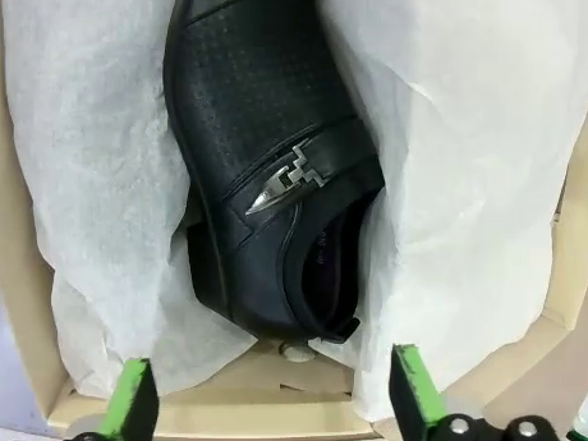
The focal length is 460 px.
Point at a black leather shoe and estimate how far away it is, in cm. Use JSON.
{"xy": [261, 145], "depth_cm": 23.0}
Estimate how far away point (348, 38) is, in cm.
21.7
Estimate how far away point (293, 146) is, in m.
0.23
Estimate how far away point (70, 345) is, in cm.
28.1
